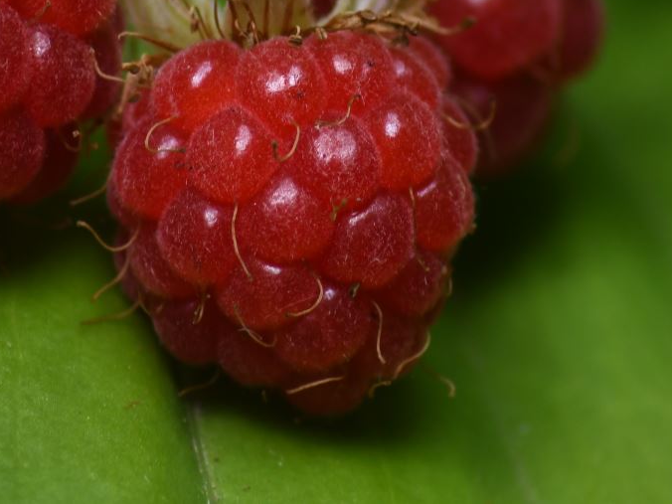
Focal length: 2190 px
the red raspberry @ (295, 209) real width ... 14 millimeters
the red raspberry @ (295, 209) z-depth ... 86 millimeters
